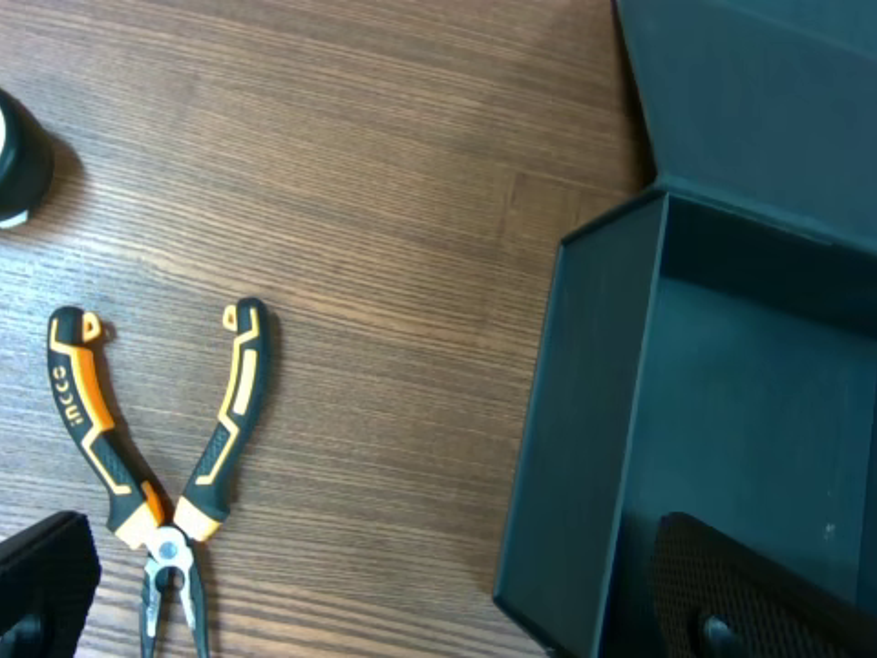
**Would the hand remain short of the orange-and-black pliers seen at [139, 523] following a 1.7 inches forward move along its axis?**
Yes.

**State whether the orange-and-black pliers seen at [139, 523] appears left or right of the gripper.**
Left.

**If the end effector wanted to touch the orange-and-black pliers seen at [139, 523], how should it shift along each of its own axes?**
Left: 3.7 inches; down: 4.0 inches; forward: 4.2 inches.

